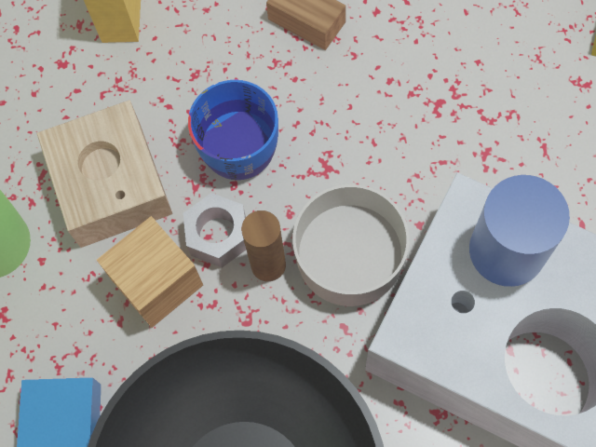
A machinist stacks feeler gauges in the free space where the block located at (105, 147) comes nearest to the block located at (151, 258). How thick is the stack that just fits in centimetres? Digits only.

1

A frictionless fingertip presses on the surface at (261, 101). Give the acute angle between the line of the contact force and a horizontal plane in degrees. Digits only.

4

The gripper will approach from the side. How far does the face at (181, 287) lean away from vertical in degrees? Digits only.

0

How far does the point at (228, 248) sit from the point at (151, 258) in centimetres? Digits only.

4

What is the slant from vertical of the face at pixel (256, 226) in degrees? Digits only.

90

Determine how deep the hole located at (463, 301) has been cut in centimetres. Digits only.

2

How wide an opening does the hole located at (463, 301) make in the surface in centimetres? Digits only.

1

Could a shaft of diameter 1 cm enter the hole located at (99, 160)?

yes

